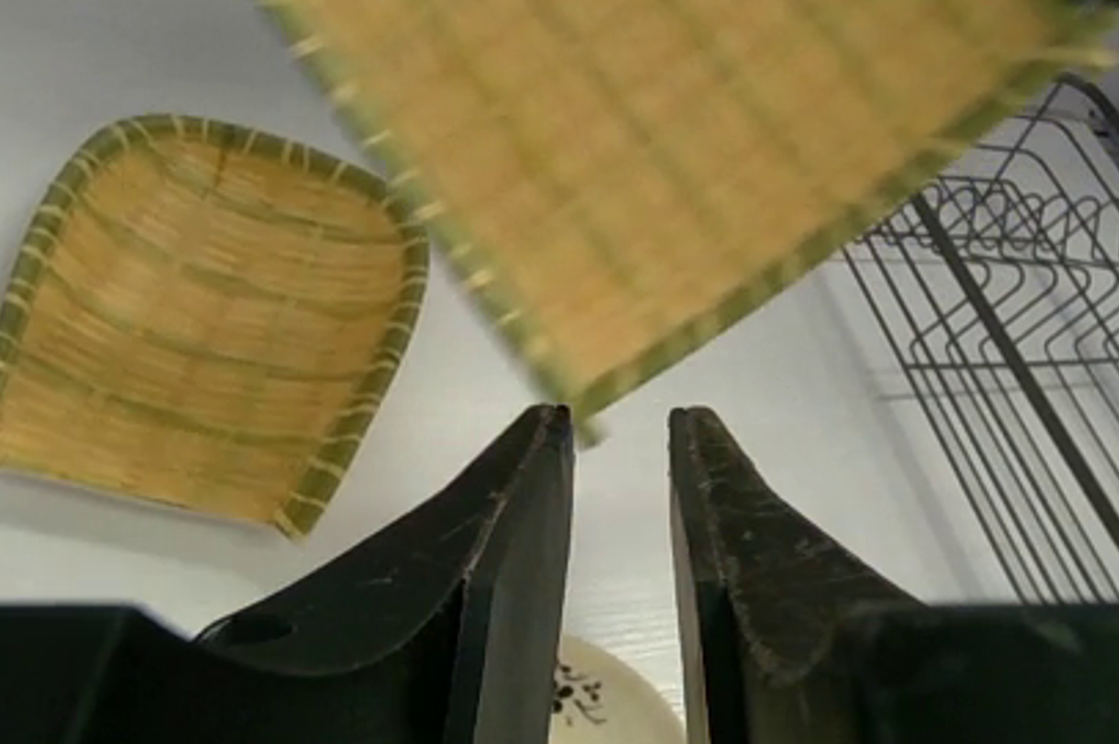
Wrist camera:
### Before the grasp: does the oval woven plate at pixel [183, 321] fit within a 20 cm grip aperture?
Yep

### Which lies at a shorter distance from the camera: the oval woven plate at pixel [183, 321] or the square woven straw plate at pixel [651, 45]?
square woven straw plate

